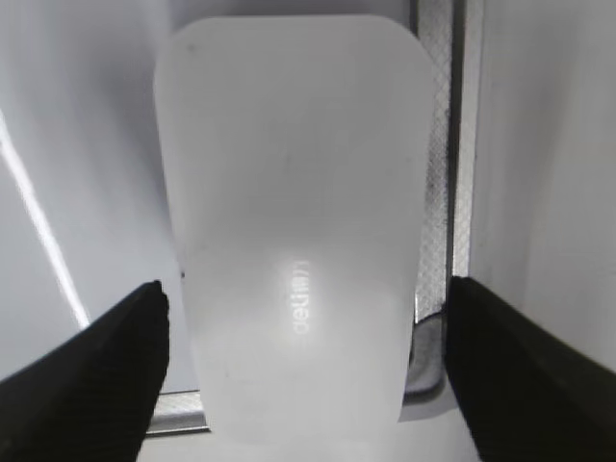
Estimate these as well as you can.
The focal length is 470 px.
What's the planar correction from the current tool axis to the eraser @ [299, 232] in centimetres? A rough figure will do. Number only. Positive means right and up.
[0, 2]

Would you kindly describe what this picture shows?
A pale, rounded rectangular object with small lettering is seen from above between two dark gripper fingers, over a grey surface with a textured edge.

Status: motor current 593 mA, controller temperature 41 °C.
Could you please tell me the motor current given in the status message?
The motor current is 593 mA.

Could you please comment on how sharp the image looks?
The image is rather soft and slightly blurry.

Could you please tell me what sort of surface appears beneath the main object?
A smooth grey surface with a textured border

